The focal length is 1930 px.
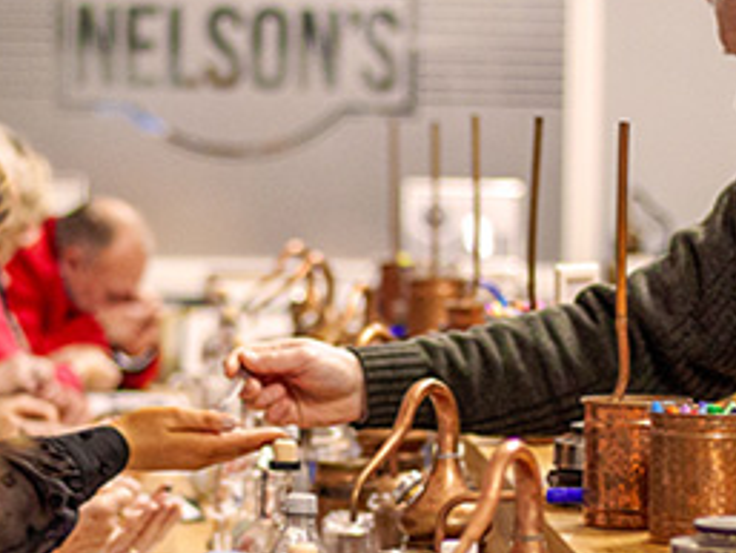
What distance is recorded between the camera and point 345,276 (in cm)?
661

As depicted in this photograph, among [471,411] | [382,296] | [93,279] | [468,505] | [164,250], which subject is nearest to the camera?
[468,505]

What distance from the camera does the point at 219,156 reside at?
21.8 feet

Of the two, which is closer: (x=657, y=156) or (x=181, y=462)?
(x=181, y=462)

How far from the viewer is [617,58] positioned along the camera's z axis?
6.49 m

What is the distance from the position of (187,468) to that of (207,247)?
4.36m

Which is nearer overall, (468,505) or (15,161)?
(468,505)

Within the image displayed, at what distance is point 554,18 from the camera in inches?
260

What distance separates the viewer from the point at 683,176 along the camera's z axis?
6.47 metres

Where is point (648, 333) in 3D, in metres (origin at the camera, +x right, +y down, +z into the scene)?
(0.36, 0.07, 2.51)

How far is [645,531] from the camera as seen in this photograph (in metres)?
1.80

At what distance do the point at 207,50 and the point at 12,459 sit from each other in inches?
185

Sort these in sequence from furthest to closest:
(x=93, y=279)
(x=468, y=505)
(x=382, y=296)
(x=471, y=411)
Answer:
1. (x=93, y=279)
2. (x=382, y=296)
3. (x=471, y=411)
4. (x=468, y=505)

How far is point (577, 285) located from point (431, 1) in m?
3.85

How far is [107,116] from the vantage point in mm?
6620

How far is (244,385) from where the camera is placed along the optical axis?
7.73 feet

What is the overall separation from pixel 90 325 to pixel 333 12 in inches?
64.4

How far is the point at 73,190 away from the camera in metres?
6.26

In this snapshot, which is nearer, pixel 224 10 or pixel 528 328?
pixel 528 328

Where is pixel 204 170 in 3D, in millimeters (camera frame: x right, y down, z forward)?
(-563, -365, 6635)

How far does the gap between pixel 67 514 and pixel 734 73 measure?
4.76 metres

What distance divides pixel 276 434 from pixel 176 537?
3.61 feet

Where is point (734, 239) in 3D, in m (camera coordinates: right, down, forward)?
(0.47, -0.05, 2.49)
